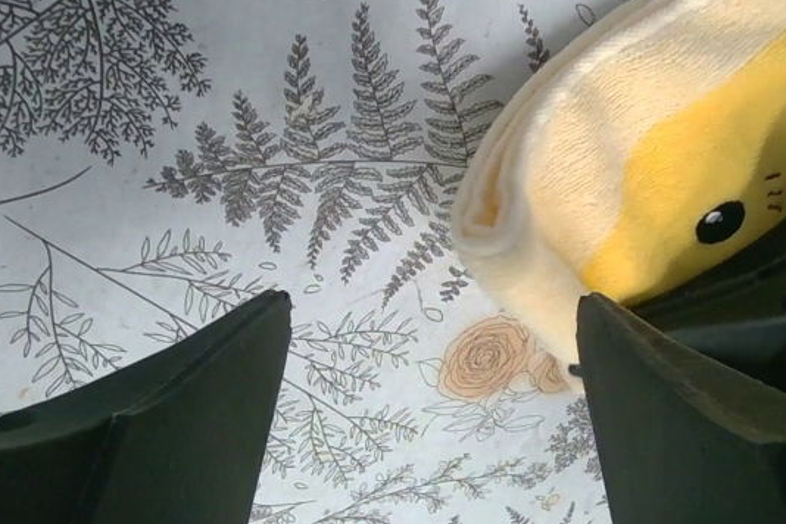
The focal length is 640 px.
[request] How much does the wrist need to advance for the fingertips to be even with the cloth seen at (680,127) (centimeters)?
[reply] 7.3 centimeters along the approach axis.
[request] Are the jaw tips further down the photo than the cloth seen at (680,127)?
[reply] Yes.
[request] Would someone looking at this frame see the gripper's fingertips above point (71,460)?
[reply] Yes.
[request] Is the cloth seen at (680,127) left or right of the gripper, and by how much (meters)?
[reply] It's 0.078 meters right.
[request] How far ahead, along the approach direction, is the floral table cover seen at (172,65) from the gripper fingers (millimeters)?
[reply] About 43 millimeters.
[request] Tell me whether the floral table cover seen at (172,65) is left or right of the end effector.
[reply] Left, judging by the image.
